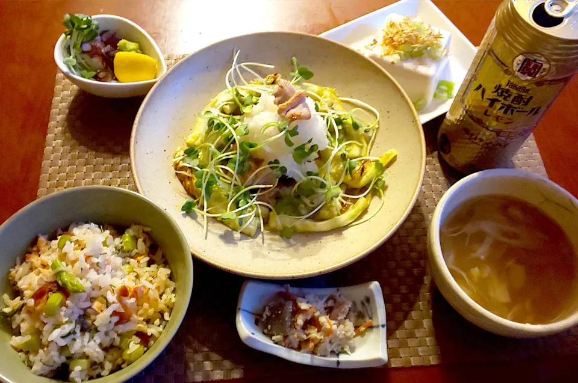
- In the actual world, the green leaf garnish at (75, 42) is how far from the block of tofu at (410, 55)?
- ~30.5 cm
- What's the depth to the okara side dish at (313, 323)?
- ~41.8 cm
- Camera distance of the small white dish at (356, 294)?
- ~43.2 cm
